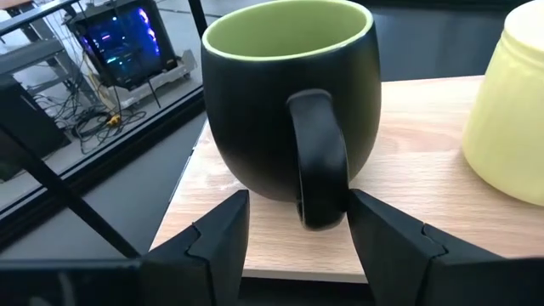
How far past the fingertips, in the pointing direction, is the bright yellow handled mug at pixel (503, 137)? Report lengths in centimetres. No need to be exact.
5 centimetres.
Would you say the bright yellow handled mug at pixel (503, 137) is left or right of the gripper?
Right.
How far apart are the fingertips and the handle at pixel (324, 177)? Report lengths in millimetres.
18 millimetres.
